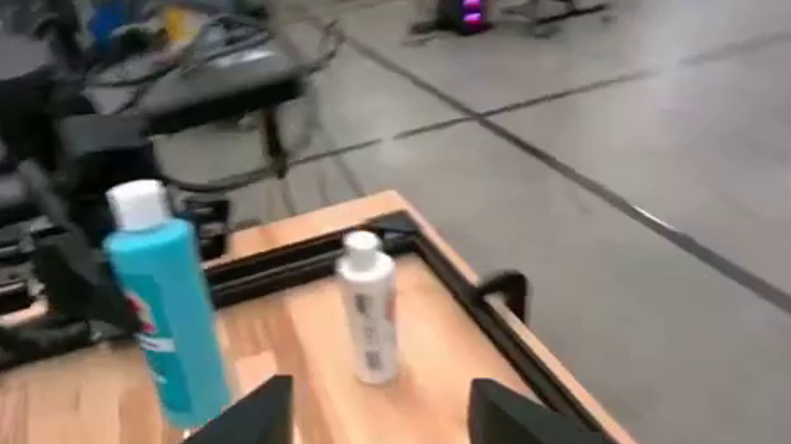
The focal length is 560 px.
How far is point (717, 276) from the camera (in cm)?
194.0
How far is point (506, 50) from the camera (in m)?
4.23
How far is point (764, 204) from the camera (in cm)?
222.6
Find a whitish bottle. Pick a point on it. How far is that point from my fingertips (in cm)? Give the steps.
Where the fingertips would meet: pixel (385, 400), depth ≈ 10.9 cm
Whitish bottle: pixel (366, 310), depth ≈ 51.0 cm
Ahead = object depth − fingertip depth = 51.0 − 10.9 = 40.1 cm
Right of the fingertips ≈ 2.2 cm
Down from the fingertips ≈ -1.4 cm
Straight-line distance = √(ahead² + right² + down²) = √(40.1² + 2.2² + (-1.4)²) = 40.2 cm
